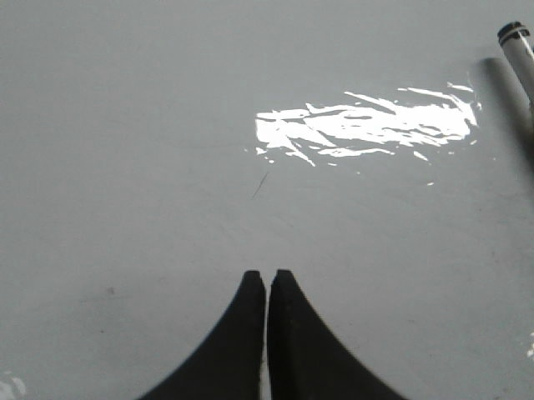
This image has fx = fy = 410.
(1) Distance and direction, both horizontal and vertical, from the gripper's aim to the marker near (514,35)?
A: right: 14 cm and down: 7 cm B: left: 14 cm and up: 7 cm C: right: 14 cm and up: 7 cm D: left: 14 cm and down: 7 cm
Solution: C
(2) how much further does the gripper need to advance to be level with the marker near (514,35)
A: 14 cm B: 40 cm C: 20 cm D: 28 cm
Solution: A
